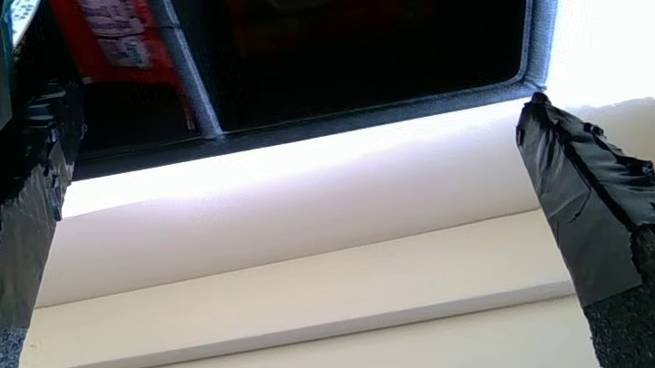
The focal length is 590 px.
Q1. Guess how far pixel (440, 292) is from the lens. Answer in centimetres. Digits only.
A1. 36.1

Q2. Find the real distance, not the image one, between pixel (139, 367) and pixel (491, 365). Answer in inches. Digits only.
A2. 8.3

